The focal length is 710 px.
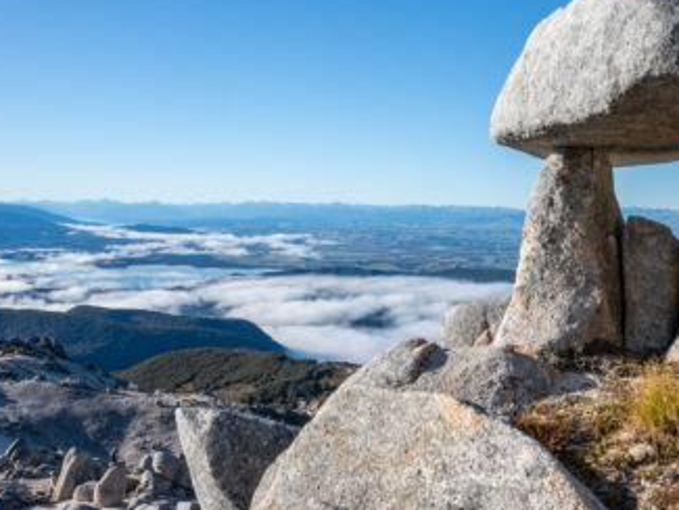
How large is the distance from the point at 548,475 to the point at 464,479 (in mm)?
896

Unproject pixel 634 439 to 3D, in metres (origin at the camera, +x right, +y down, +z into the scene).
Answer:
(4.38, 2.74, 9.88)

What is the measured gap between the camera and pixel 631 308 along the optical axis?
1438 cm

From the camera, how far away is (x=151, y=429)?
55.3 meters

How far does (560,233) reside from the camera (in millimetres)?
14686

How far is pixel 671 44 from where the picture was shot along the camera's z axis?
35.5 feet

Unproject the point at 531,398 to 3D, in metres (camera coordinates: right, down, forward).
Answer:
(3.43, 2.53, 12.08)

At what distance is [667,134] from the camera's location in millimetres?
13515

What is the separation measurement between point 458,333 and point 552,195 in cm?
557

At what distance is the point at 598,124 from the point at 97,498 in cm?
2036

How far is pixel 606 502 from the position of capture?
8908mm

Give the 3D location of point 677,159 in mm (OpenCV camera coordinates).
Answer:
(8285, -2305, 16562)

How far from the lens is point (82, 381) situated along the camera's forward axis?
71154 mm

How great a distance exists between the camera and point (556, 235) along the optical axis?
14.7 metres

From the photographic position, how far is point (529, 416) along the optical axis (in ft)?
36.5

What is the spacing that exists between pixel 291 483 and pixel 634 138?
982 centimetres

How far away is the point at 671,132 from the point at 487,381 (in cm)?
611

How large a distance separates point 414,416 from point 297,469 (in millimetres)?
1729

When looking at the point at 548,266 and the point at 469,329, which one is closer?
the point at 548,266
